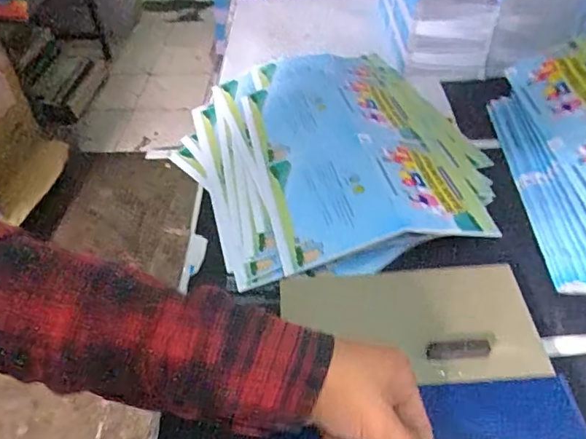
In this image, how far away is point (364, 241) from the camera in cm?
45.5

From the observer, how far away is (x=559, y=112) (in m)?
0.584

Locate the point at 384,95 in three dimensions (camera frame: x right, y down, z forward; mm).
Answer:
(119, -162, 653)

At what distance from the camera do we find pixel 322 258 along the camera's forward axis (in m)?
0.456

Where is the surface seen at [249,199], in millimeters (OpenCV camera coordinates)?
(-47, -21, 549)

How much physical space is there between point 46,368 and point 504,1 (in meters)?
0.711

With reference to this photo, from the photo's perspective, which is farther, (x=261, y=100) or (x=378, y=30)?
(x=378, y=30)

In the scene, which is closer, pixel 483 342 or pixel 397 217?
pixel 483 342

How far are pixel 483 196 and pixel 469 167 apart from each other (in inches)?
1.96

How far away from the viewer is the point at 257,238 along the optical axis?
50.4cm

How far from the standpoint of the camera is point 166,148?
6.841 ft

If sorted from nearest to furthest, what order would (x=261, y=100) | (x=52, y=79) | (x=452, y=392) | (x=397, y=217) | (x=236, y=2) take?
(x=452, y=392) < (x=397, y=217) < (x=261, y=100) < (x=236, y=2) < (x=52, y=79)

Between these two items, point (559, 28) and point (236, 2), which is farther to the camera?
point (236, 2)

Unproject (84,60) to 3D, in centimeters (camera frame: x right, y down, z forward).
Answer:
(-105.2, -80.3, 257.9)

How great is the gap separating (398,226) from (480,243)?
9.9 centimetres

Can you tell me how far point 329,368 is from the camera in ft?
0.934

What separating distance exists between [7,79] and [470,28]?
63.23 inches

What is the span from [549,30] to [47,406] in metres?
1.309

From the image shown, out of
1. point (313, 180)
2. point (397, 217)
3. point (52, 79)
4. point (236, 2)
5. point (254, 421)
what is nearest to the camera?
point (254, 421)

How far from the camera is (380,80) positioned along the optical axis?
0.743m

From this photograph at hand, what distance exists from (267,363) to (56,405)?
45.18 inches

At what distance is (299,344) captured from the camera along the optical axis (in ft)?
0.944

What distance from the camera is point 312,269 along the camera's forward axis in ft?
1.506
